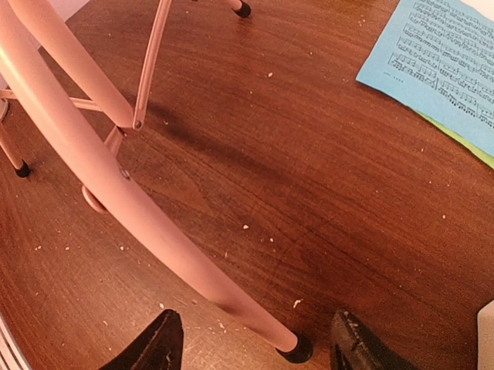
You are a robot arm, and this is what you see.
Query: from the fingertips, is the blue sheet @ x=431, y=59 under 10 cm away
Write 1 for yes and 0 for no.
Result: 0
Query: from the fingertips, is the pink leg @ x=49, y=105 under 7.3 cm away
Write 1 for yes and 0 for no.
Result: 0
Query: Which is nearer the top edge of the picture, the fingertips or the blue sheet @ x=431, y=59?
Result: the blue sheet @ x=431, y=59
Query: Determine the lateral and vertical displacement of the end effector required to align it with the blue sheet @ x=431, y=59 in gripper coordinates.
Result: right: 20.0 cm, up: 12.5 cm
